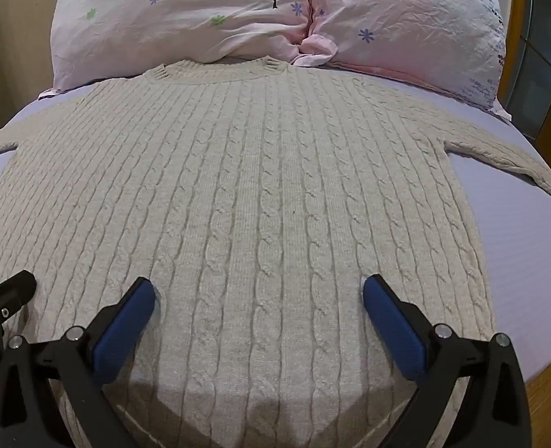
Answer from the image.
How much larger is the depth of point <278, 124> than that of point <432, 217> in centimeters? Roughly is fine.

Approximately 6 centimeters.

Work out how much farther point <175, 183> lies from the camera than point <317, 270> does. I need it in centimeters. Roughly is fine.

Approximately 4 centimeters.

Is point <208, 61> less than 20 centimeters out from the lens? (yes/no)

No.

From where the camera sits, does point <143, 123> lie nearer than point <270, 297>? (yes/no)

No.

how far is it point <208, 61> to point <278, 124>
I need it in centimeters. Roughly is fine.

Approximately 26 centimeters.

